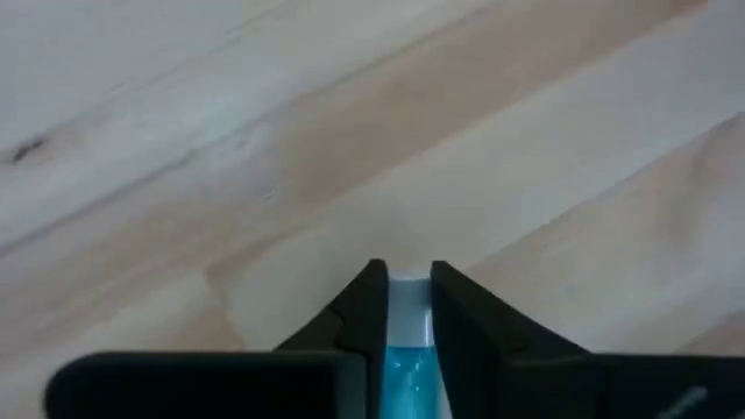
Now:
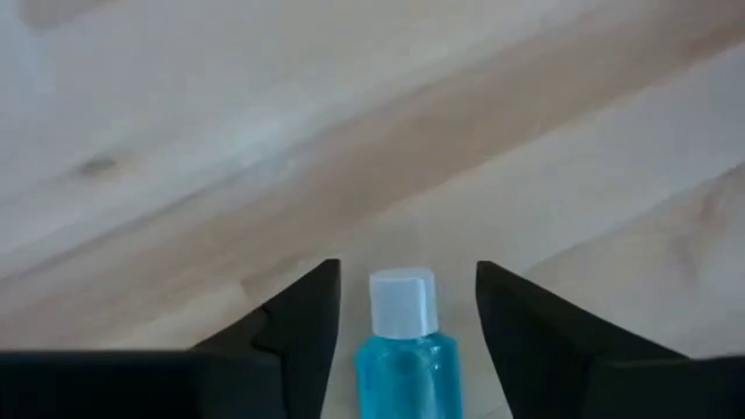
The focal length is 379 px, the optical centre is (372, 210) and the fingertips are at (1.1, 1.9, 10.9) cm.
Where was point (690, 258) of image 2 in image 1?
[683, 222]
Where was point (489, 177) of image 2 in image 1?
[468, 147]
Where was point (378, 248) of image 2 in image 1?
[353, 229]
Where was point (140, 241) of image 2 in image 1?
[86, 233]
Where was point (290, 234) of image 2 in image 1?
[257, 218]
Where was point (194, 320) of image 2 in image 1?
[157, 317]
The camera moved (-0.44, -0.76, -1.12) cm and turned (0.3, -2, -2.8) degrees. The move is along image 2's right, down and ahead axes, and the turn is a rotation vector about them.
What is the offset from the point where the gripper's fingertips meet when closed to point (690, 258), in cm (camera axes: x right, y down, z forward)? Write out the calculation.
Match in image 1: (683, 222)
Lens distortion: small
With the camera's turn undone = (683, 222) rotated by (-0.3, 2, 2.8) degrees = (705, 240)
Disparity in y = 240 - 258 = -18 px
Pixels from centre = 240 - 210 = 30 px
Depth = (focal length × move down - pixels from centre × move ahead) / disparity = (379 × (-0.76) - 30 × (-1.12)) / (-18) = (-288.04 - (-33.6)) / (-18) = -254.44 / (-18) = 14.1 cm
Right of the camera ≈ 12.0 cm
Down from the camera ≈ 1.8 cm
From the fingertips = (right, down, depth) - fingertips = (12.0, 1.8, 14.1) - (1.1, 1.9, 10.9) = (10.9, -0.1, 3.2) cm
Between the fingers? no
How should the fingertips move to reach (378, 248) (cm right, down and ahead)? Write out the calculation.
Match in image 1: (353, 229)
Lens distortion: small
With the camera's turn undone = (353, 229) rotated by (-0.3, 2, 2.8) degrees = (365, 230)
Disparity in y = 230 - 248 = -18 px
Pixels from centre = 230 - 210 = 20 px
Depth = (focal length × move down - pixels from centre × move ahead) / disparity = (379 × (-0.76) - 20 × (-1.12)) / (-18) = (-288.04 - (-22.4)) / (-18) = -265.64 / (-18) = 14.8 cm
Right of the camera = (x - centre x) × depth / focal length = (378 - 372) × 14.8 / 379 = 0.2 cm
Down from the camera = (y - centre y) × depth / focal length = (248 - 210) × 14.8 / 379 = 1.5 cm
From the fingertips = (right, down, depth) - fingertips = (0.2, 1.5, 14.8) - (1.1, 1.9, 10.9) = (-0.9, -0.4, 3.9) cm
Between the fingers? no
